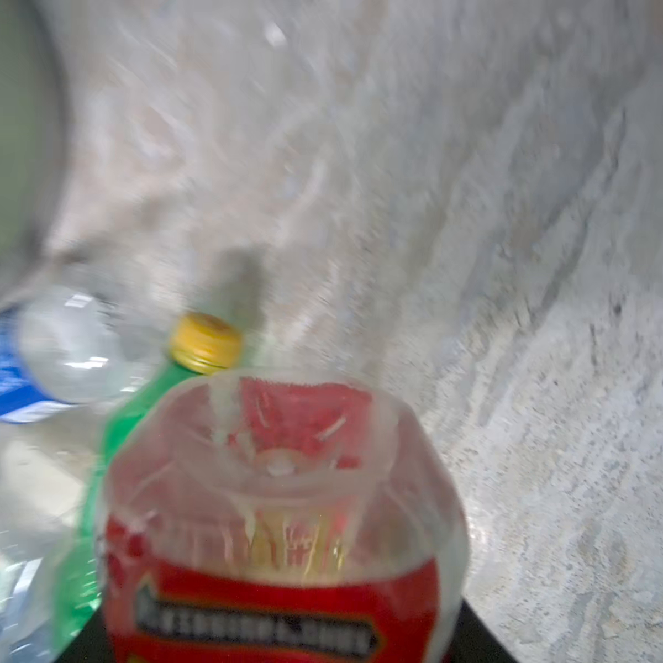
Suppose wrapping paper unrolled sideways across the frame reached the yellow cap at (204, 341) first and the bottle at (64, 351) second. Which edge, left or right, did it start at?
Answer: right
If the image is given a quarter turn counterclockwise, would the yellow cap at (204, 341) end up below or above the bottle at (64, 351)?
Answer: above
